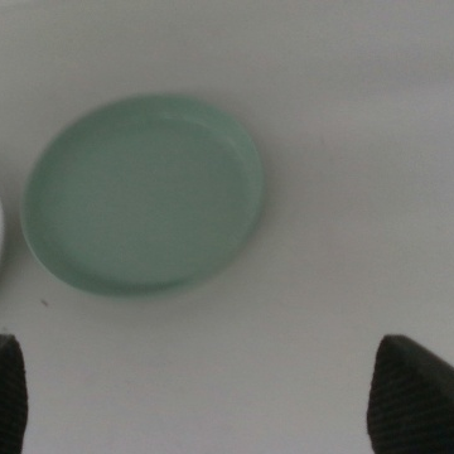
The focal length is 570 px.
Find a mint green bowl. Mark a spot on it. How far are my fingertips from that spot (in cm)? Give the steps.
Where the fingertips would meet: at (193, 383), depth ≈ 11.9 cm
Mint green bowl: at (143, 207), depth ≈ 43.2 cm
Ahead = object depth - fingertip depth = 43.2 - 11.9 = 31.3 cm
Right of the fingertips ≈ -1.9 cm
Down from the fingertips ≈ -4.9 cm
Total distance = sqrt(ahead^2 + right^2 + down^2) = sqrt(31.3^2 + (-1.9)^2 + (-4.9)^2) = 31.7 cm
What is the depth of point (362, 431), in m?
0.323
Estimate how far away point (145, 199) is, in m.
0.435
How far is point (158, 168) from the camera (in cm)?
45.0
